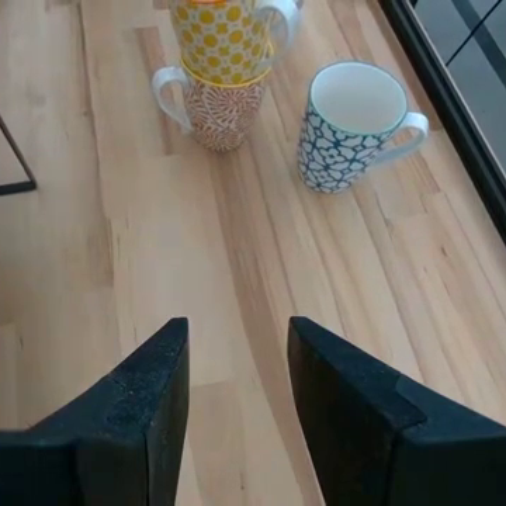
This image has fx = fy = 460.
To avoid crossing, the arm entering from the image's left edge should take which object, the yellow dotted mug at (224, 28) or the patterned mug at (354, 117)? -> The yellow dotted mug.
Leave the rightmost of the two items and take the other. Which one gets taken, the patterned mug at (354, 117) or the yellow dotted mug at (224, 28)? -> The yellow dotted mug.
